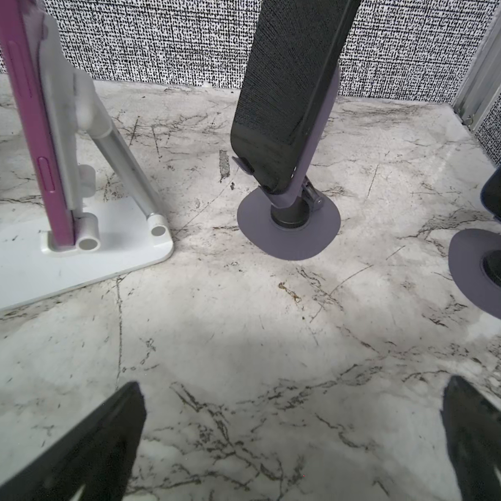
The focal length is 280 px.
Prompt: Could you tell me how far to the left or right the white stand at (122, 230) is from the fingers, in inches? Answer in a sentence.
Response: The off-center distance of the white stand at (122, 230) from the gripper centerline is 4.5 inches to the left.

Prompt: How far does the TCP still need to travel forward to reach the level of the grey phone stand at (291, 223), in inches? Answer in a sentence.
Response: Along the tool axis, the grey phone stand at (291, 223) sits beyond the tool tip by 5.8 inches.

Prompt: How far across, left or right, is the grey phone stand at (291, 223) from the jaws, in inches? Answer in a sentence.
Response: The TCP must translate sideways to align with the grey phone stand at (291, 223), by 0.3 inches to the right.

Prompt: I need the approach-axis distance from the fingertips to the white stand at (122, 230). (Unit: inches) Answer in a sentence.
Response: Only counting the approach direction, the white stand at (122, 230) is forward of the fingertip plane by 4.9 inches.

